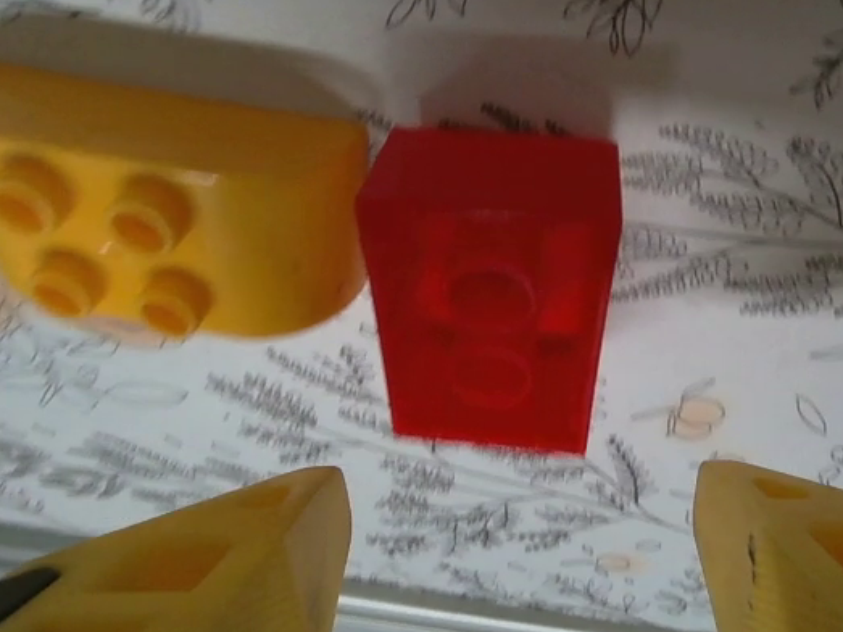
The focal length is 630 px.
Q1. How broad is the red lego near x=490, y=289, in centimeters? A rough figure will do.
A1. About 3 centimeters

Q2. Give the 3D distance separating the orange lego near x=171, y=229 and the red lego near x=490, y=289. Answer in centimeters. A rough figure will do.
A2. About 4 centimeters

